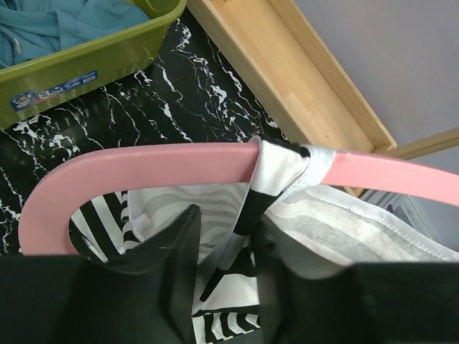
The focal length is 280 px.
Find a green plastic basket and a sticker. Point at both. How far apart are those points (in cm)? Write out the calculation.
Green plastic basket: pixel (37, 85), depth ≈ 35.0 cm
Sticker: pixel (26, 99), depth ≈ 36.7 cm
Gap across the image ≈ 3.0 cm
Depth gap = 36.7 - 35.0 = 1.7 cm
Straight-line distance = √(gap across the image² + depth gap²) = √(3.0² + 1.7²) = 3.4 cm
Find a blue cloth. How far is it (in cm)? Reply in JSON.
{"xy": [37, 28], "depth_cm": 40.2}
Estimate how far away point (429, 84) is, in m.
0.619
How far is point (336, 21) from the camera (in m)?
0.696
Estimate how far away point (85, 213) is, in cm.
43.6
